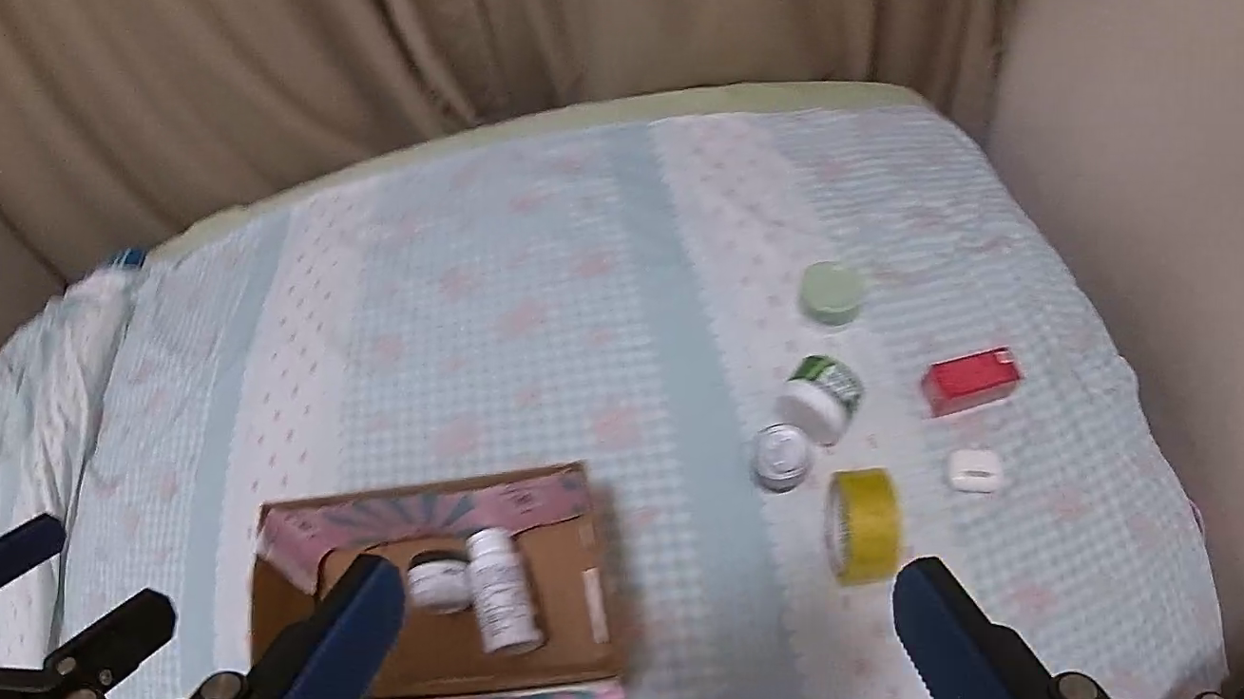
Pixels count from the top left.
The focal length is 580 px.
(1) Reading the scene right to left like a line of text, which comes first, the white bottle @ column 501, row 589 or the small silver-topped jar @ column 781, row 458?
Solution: the small silver-topped jar
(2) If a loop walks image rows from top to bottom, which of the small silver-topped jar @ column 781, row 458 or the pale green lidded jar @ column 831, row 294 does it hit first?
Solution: the pale green lidded jar
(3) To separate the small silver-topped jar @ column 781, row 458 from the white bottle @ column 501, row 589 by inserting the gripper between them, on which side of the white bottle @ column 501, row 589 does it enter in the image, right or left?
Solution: right
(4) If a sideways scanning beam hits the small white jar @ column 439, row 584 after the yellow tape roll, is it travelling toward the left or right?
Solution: left
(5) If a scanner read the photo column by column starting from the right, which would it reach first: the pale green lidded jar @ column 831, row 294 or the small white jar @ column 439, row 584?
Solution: the pale green lidded jar
